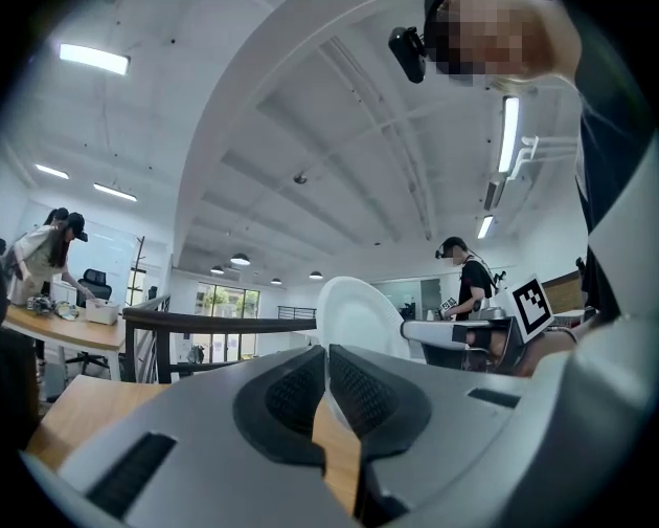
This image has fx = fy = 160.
Input: How far does the point at (440, 279) lie from the point of view of this shot, in meters?
Output: roughly 5.17 meters
Input: how much farther is the point at (208, 233) compared to the point at (267, 159)
[meters]
Output: roughly 1.92 meters
Input: Please identify which of the point at (207, 260) and the point at (335, 205) is nearest the camera.
Output: the point at (335, 205)
Input: How far does the camera sit from the point at (234, 251), in meters?
Output: roughly 5.71 meters
Input: Is it more than 3 meters from the camera to the point at (350, 231)? Yes or no?
Output: yes
